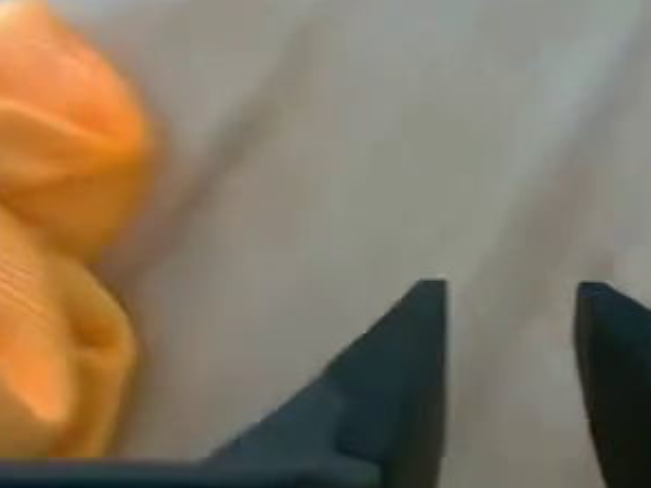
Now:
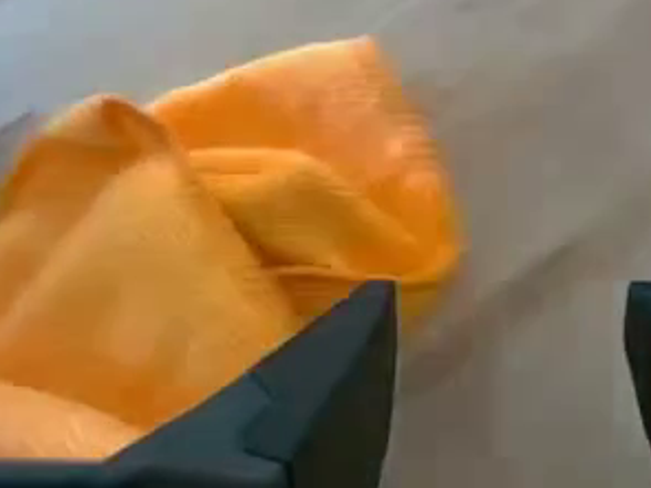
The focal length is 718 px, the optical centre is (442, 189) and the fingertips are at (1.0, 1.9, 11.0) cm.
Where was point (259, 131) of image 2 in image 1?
out of view
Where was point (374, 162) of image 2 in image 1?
[58, 89]
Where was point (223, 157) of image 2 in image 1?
out of view
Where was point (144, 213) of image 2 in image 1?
out of view
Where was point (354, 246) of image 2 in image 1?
[55, 157]
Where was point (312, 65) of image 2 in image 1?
out of view
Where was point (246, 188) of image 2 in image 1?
out of view
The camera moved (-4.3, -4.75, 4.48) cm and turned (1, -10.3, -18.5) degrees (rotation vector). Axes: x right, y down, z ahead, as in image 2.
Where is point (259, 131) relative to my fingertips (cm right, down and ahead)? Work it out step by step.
Same point in image 1: out of view, so can't triangulate
Depth ≈ 18.4 cm
Right of the camera = (x − centre x) × depth ÷ focal length = (259 − 442) × 18.4 ÷ 718 = -4.7 cm
Down from the camera = (y − centre y) × depth ÷ focal length = (131 − 189) × 18.4 ÷ 718 = -1.5 cm
Offset = (right, down, depth) − fingertips = (-4.7, -1.5, 18.4) − (1.0, 1.9, 11.0) = (-5.7, -3.4, 7.4) cm
Between the fingers? no
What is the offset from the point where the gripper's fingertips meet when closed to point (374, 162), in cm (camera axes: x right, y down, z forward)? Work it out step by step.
Same point in image 1: (58, 89)
Lens distortion: small
Without the rotation = (58, 89) rotated by (-1, 10.3, 18.5) degrees = (254, 20)
Parallax in y = 20 − 162 = -142 px
Pixels from centre = 20 − 189 = -169 px
Depth = (focal length × move down − pixels from centre × move ahead) ÷ parallax = (718 × (-4.75) − (-169) × 4.48) ÷ (-142) = (-3410.5 − (-757.12)) ÷ (-142) = -2653.38 ÷ (-142) = 18.7 cm
Right of the camera = (x − centre x) × depth ÷ focal length = (374 − 442) × 18.7 ÷ 718 = -1.8 cm
Down from the camera = (y − centre y) × depth ÷ focal length = (162 − 189) × 18.7 ÷ 718 = -0.7 cm
Offset = (right, down, depth) − fingertips = (-1.8, -0.7, 18.7) − (1.0, 1.9, 11.0) = (-2.8, -2.6, 7.7) cm
Between the fingers? no
